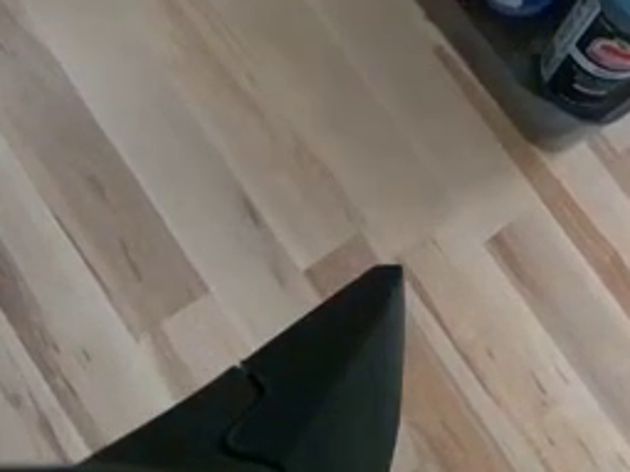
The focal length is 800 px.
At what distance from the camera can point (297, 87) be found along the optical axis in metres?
0.466

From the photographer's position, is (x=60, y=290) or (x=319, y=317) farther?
(x=60, y=290)

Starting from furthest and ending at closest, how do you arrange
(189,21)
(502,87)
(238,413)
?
(189,21), (502,87), (238,413)

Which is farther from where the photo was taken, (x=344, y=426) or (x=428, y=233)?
(x=428, y=233)

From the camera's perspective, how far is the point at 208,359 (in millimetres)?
440

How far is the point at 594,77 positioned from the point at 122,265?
266 millimetres

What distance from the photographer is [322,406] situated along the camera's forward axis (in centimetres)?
6.9

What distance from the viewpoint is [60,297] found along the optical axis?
44.8cm

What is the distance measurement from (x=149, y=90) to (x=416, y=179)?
0.514 feet

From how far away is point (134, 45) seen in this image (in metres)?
0.472

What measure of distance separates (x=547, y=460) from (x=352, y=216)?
0.556ft

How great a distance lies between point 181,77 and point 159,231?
0.288 feet

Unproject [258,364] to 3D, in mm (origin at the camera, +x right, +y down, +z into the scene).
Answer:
(-5, 12, 78)

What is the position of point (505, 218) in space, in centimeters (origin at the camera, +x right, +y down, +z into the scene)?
(10.9, -1.0, 45.0)

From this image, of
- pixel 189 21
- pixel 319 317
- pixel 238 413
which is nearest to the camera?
pixel 238 413

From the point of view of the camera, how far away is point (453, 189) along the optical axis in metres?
0.454

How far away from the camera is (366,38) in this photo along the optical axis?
47.1 cm

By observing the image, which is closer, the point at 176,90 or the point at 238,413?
the point at 238,413

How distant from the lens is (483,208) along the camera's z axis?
0.452 m

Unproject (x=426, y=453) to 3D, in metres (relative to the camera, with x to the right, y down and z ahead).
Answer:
(0.060, 0.114, 0.429)

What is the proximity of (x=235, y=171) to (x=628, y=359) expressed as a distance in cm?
24.3

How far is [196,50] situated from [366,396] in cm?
41.4

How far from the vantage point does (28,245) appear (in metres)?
0.452
